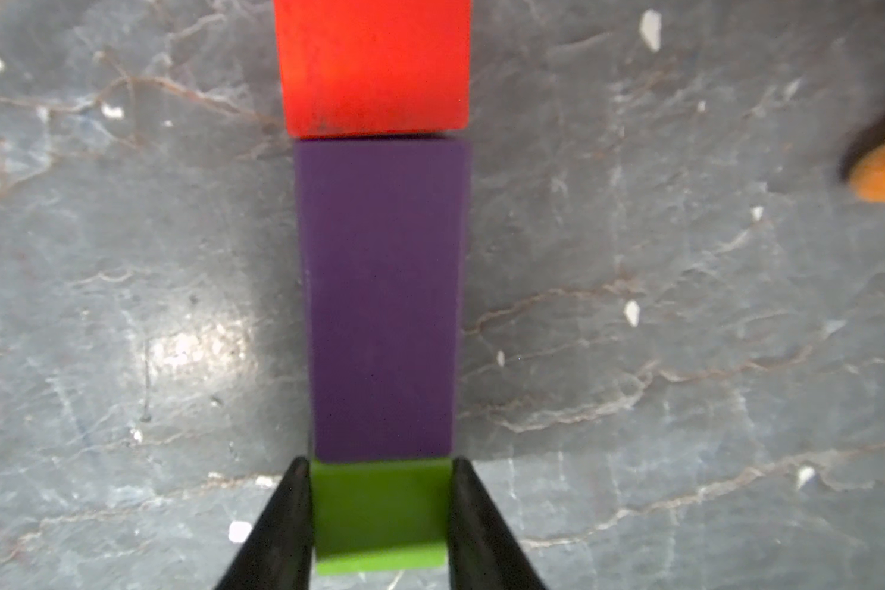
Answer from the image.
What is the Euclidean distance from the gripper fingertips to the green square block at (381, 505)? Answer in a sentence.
Right now, the green square block at (381, 505) is 0.013 m from the gripper tips.
